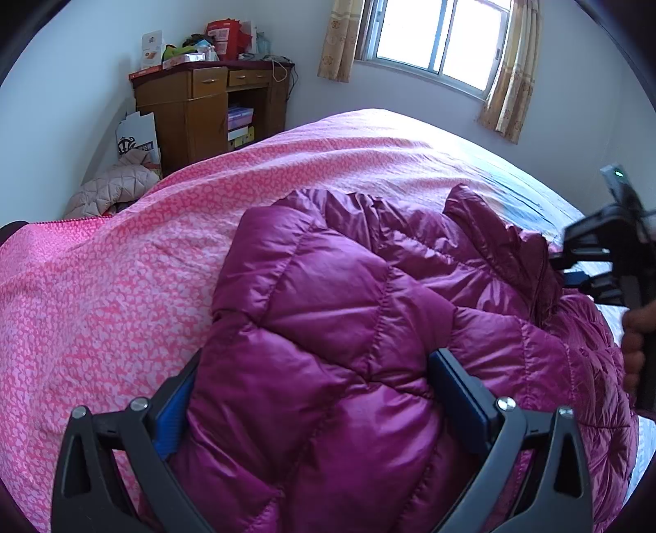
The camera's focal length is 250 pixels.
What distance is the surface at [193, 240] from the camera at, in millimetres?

Its depth is about 139 millimetres.

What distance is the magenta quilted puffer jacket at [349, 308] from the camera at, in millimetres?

Its depth is about 86 millimetres.

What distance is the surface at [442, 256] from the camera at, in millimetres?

Its depth is about 141 millimetres.

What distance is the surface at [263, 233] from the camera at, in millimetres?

Its depth is about 103 millimetres.

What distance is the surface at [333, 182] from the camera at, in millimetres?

Its depth is about 218 millimetres.

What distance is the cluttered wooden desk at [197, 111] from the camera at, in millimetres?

Its depth is about 919 millimetres.

